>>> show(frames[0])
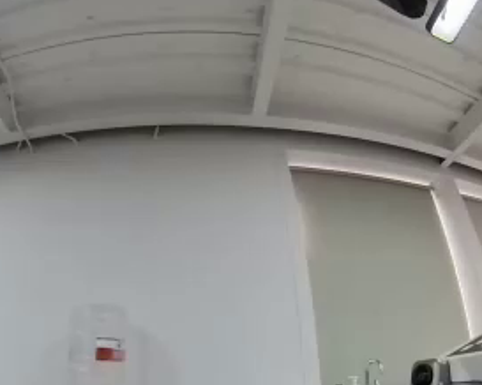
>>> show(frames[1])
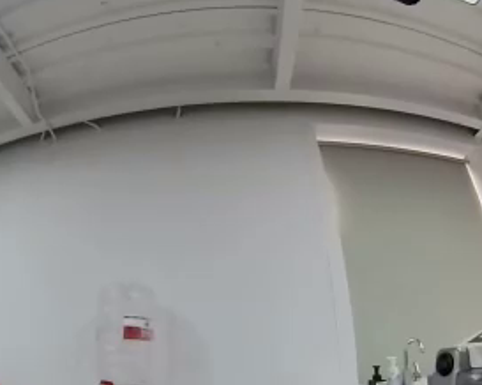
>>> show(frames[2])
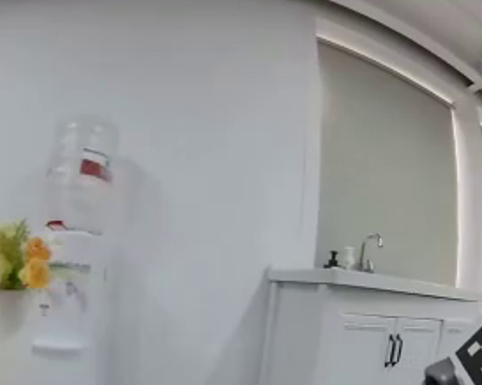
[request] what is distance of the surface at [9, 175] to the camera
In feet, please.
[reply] 3.7 feet
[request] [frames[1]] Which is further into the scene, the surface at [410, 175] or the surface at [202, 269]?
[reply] the surface at [410, 175]
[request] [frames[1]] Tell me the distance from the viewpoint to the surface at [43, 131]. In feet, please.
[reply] 6.8 feet
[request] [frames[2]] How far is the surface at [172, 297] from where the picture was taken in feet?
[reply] 3.7 feet
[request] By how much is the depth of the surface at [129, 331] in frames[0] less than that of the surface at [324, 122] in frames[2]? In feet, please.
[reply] 1.9 feet
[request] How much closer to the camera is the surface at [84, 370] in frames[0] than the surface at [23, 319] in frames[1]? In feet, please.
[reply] 1.2 feet
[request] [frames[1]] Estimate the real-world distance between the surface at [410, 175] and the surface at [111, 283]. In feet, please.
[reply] 7.3 feet
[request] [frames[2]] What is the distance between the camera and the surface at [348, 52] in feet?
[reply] 6.8 feet
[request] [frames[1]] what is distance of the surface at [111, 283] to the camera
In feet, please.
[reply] 3.5 feet
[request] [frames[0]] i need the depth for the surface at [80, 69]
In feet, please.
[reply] 5.9 feet
